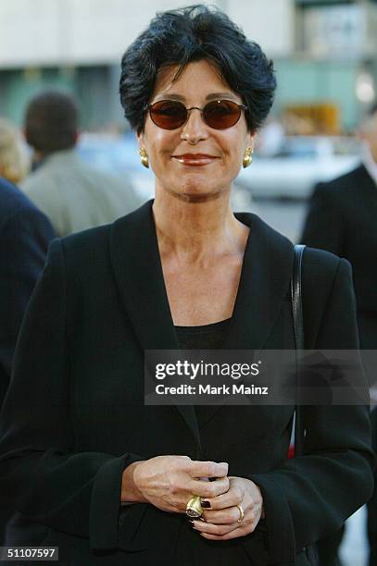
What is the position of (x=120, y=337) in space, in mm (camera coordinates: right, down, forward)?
(-162, 130, 2256)

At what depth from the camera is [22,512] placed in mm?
2258

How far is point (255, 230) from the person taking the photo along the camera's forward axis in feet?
8.11

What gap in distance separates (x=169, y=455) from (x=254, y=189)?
1911cm

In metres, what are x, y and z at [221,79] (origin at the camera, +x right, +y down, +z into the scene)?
(0.08, -0.50, 2.32)

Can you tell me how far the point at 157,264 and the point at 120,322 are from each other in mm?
180

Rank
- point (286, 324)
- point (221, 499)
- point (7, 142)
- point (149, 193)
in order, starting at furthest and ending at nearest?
point (149, 193) → point (7, 142) → point (286, 324) → point (221, 499)

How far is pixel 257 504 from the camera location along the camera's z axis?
2062mm

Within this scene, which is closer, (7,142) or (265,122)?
(265,122)

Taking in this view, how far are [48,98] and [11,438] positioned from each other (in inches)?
123

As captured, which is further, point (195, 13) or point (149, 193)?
point (149, 193)

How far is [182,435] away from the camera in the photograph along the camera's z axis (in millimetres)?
2186

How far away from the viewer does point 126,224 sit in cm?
243

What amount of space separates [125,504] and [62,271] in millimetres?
575

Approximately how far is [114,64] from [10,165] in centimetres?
3438

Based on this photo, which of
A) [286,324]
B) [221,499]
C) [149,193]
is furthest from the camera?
[149,193]

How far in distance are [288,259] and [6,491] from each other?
91 cm

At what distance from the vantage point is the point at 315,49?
34.2 metres

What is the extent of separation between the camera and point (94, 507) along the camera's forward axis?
2.11 metres

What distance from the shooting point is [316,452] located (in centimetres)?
230

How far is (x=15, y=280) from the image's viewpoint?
110 inches

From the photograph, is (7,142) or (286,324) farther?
(7,142)

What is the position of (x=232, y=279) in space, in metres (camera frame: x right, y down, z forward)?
(0.11, -0.01, 2.40)
